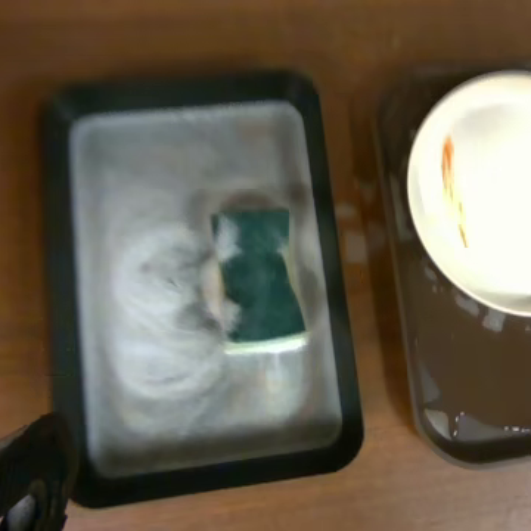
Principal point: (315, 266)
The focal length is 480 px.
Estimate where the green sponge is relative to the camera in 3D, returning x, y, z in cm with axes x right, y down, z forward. -4.1, -2.4, 31.9
